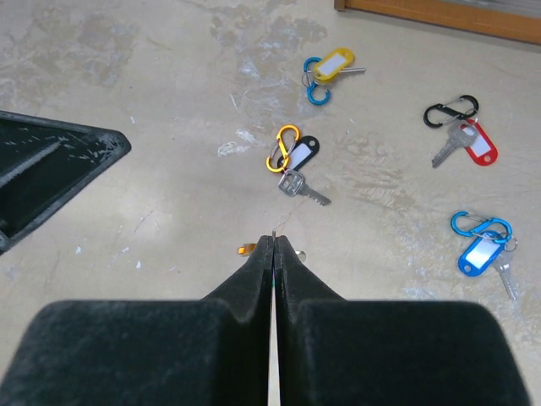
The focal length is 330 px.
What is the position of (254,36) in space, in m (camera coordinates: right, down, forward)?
(-0.023, -0.183, 0.354)

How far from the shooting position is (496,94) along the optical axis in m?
0.315

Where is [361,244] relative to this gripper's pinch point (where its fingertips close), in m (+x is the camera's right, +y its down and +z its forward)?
(0.082, 0.019, 0.167)

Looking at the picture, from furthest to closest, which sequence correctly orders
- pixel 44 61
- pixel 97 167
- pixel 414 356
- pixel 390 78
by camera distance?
1. pixel 44 61
2. pixel 390 78
3. pixel 97 167
4. pixel 414 356

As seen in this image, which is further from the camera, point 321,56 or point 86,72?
point 86,72

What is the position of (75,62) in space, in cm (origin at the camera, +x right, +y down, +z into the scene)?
(-23.2, -16.8, 37.9)

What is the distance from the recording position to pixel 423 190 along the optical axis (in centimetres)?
31.5

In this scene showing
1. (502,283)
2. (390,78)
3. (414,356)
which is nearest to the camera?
(414,356)

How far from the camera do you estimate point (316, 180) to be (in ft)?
1.079

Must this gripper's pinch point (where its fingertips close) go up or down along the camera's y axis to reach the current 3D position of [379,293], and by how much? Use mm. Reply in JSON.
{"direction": "down", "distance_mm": 65}

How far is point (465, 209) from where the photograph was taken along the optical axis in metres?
0.308

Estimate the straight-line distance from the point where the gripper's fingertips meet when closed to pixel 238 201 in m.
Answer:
0.191

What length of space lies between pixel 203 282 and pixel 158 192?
0.347 feet

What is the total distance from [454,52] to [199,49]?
263 mm

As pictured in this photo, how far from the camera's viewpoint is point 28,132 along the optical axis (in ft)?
0.510

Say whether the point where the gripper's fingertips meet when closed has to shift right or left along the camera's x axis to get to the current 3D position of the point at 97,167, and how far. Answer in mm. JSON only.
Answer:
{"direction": "left", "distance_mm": 95}

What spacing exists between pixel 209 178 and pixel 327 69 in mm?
162

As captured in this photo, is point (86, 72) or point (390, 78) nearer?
point (390, 78)

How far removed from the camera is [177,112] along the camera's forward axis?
355 millimetres

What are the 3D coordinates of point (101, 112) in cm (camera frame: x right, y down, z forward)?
(-19.6, -10.7, 36.8)

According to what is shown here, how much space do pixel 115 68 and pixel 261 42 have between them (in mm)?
168

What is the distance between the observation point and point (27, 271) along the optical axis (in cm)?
35.8

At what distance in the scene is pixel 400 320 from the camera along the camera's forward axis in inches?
1.31

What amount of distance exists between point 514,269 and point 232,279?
307mm

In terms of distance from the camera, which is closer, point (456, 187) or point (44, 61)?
point (456, 187)

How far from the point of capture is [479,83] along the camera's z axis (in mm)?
318

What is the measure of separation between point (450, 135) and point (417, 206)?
76 mm
